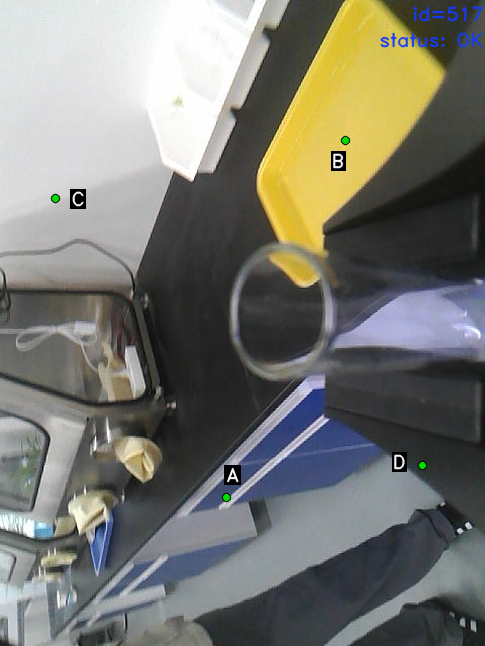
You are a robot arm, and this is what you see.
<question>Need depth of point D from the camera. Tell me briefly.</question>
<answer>Roughly 8.5 cm from the viewpoint.</answer>
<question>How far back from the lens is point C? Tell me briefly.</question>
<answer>Roughly 129.5 cm.</answer>
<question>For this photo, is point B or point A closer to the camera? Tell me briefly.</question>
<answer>Going with point B.</answer>
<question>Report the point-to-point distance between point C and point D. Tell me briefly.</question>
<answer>They're about 134.5 cm apart.</answer>
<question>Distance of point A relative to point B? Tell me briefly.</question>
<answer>Looks like 107.9 cm.</answer>
